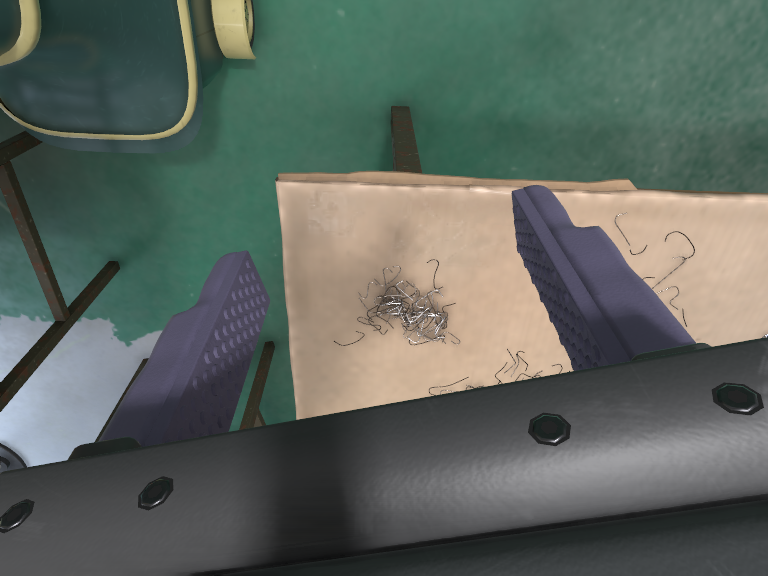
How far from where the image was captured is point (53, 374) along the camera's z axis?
152.3cm

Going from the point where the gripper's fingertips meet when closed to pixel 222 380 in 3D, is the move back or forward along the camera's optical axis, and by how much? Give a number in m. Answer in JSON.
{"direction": "back", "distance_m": 0.034}

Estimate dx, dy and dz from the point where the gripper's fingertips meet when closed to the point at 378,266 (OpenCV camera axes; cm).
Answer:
(-0.4, -0.7, 27.6)

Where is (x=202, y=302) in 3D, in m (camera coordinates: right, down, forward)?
(-0.048, 0.004, 0.130)

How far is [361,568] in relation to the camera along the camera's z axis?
0.163 ft

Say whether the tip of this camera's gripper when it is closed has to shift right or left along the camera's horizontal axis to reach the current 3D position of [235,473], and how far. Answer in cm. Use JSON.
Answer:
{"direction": "left", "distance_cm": 1.9}

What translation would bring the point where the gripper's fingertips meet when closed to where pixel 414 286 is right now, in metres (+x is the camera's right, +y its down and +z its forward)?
(0.027, 0.011, 0.279)

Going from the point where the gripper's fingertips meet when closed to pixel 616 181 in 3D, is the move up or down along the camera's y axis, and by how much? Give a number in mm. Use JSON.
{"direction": "up", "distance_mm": 73}

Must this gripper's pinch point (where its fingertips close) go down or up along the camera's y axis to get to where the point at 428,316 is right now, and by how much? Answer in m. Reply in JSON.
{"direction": "down", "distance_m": 0.038}

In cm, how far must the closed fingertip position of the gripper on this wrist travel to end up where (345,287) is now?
29.0

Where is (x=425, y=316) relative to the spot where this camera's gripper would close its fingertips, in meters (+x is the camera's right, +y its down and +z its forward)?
(0.038, 0.038, 0.296)

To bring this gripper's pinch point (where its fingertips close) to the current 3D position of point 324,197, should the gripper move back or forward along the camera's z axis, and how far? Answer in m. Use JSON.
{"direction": "forward", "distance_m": 0.240}

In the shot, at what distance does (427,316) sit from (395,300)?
0.111 feet

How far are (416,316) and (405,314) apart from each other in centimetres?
1.4

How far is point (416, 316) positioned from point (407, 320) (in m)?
0.017

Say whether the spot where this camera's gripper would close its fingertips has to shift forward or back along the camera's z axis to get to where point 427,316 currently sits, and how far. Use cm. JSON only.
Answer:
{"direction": "forward", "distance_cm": 29.9}

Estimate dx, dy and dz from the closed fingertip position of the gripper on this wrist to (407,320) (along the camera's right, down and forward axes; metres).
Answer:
(0.022, 0.042, 0.308)

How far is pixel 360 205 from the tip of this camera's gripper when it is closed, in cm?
25.1

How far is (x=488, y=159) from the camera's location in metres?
1.156

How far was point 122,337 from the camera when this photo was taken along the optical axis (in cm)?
144.4
